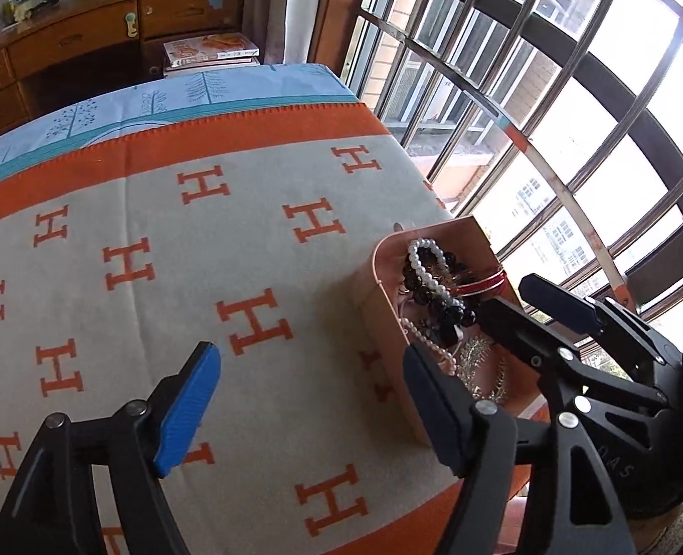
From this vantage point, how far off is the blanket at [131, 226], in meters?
0.229 meters, roughly.
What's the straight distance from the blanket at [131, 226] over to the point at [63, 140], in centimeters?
About 21.5 centimeters apart.
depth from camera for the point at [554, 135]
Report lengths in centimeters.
36.6 centimeters from the camera.
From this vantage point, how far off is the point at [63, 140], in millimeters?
The camera is 247 millimeters from the point at [63, 140].
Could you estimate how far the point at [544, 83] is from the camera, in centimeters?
Approximately 34.8 centimeters.
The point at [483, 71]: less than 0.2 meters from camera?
no
